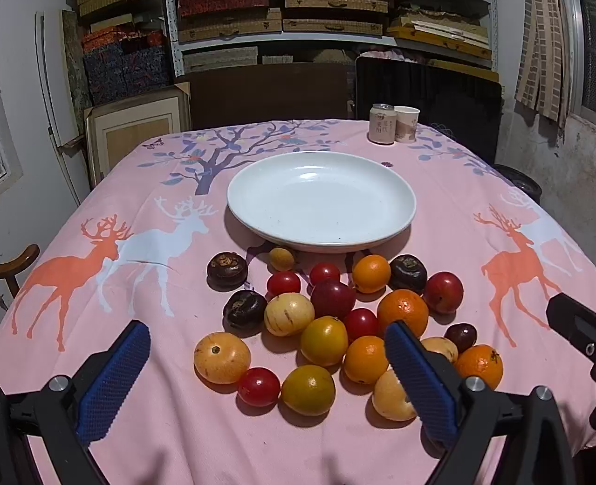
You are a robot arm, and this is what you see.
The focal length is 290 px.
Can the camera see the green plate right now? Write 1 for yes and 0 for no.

0

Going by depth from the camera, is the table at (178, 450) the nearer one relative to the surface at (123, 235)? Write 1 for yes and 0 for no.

1

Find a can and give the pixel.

(381, 124)

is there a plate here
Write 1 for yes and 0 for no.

1

